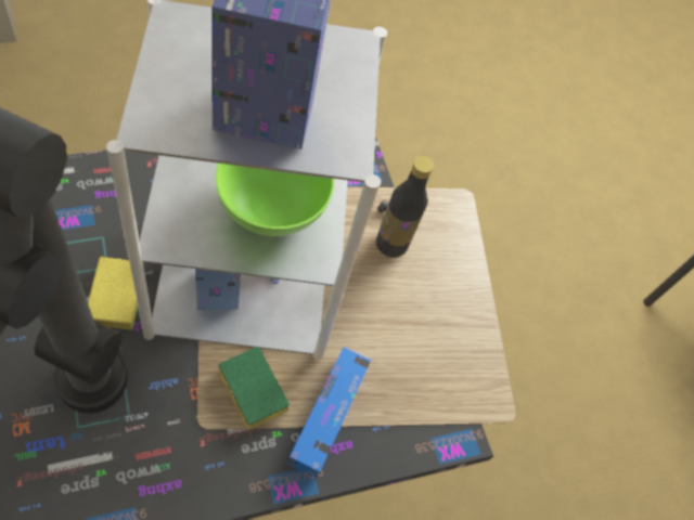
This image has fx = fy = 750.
Operator: What's the depth of the box @ column 266, row 67 in this frame in meters? No need to be exact. Number only.
Robot: 0.7
Operator: What's the depth of the sponge @ column 114, row 295 in this frame in meters? No need to be exact. Number only.
Robot: 1.2
Operator: What's the depth of the point at column 25, row 410 in this frame in meters? No need to be exact. Number only.
Robot: 1.1
Operator: What's the depth of the point at column 246, row 303 in this frame in meters? No need to be exact. Number only.
Robot: 1.2
Operator: What's the depth of the point at column 266, row 335 in this frame in meters? No need to be exact. Number only.
Robot: 1.2
